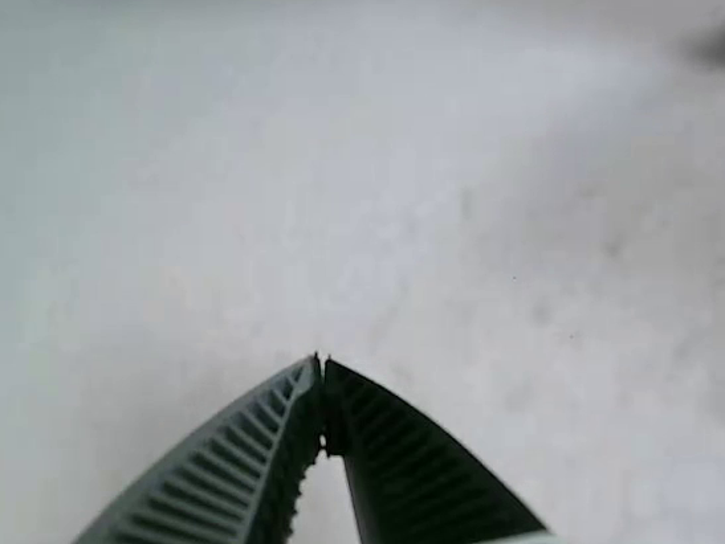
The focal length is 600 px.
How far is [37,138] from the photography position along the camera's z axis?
1.101 ft

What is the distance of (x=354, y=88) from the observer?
29.1 cm

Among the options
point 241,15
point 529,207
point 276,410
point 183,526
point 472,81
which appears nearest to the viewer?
point 183,526

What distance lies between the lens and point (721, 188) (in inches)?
8.44

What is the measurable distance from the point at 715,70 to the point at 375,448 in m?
0.226

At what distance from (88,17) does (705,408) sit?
41.3 centimetres

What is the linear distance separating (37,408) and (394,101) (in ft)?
0.659

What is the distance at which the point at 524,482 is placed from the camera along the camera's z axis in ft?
0.592

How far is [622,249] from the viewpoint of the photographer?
0.694 ft

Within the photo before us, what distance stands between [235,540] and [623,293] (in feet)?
0.537

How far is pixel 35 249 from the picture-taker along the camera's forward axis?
28.8 cm

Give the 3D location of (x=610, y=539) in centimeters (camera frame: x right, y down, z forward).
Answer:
(6.8, 7.4, 16.8)

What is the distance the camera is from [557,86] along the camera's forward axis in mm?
259

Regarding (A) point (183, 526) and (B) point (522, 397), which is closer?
(A) point (183, 526)

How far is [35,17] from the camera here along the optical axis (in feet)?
1.357

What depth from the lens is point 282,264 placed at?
0.807 feet

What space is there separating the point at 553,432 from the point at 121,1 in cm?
37.9

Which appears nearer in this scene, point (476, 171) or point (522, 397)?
point (522, 397)

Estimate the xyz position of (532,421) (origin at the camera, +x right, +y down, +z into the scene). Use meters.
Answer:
(0.053, 0.047, 0.189)

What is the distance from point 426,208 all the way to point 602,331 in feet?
0.270

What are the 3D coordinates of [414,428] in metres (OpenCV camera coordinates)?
(0.009, 0.028, 0.109)

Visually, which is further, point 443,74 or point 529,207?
point 443,74

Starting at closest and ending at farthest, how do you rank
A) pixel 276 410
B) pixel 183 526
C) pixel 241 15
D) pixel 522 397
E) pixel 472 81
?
pixel 183 526 → pixel 276 410 → pixel 522 397 → pixel 472 81 → pixel 241 15
